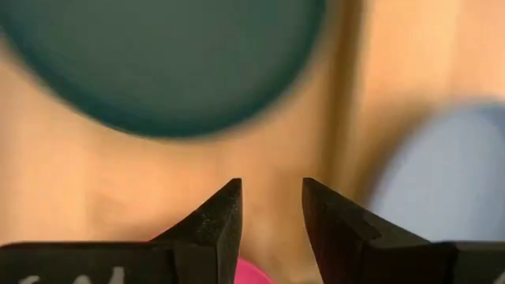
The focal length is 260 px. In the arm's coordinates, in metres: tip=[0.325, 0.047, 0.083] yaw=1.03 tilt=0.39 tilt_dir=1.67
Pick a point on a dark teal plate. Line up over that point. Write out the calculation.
Dark teal plate: at (158, 54)
Spot straight below the gripper: (226, 152)
Offset right in the image ≈ -0.048 m
Offset up in the image ≈ 0.069 m
Image right, in the arm's axes = (cos(yaw), sin(yaw)) = (cos(1.03), sin(1.03)) = (0.515, 0.857)
Image up, in the arm's axes = (-sin(yaw), cos(yaw)) = (-0.857, 0.515)
Move = offset right · image right + offset up · image up = -0.048 · (0.515, 0.857) + 0.069 · (-0.857, 0.515) = (-0.084, -0.006) m
Goal = tip + move = (0.325, 0.047) + (-0.084, -0.006) = (0.241, 0.041) m
Distance to move = √((-0.084)² + (-0.006)²) = 0.084 m
Lined up already (within 0.02 m)? 0.084 ≥ 0.02, so no
